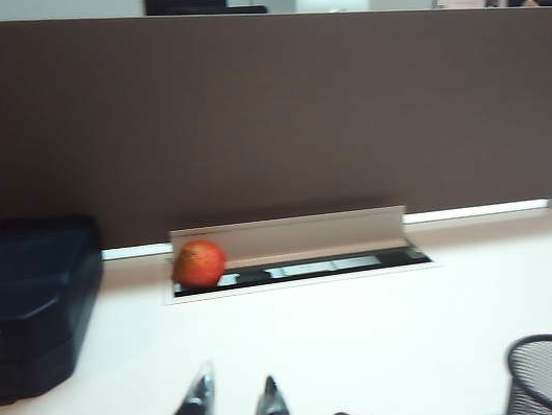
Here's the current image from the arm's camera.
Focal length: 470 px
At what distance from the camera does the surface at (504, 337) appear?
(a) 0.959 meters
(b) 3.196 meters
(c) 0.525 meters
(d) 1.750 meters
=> c
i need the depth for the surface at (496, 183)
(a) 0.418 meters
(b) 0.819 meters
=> b
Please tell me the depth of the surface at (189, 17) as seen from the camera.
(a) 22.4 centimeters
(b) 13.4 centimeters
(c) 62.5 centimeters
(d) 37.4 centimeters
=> c
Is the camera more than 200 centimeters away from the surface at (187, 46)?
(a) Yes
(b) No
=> b
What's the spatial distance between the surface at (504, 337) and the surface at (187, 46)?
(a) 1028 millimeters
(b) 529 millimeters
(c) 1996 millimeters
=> b
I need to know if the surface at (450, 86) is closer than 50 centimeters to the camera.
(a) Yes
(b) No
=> b
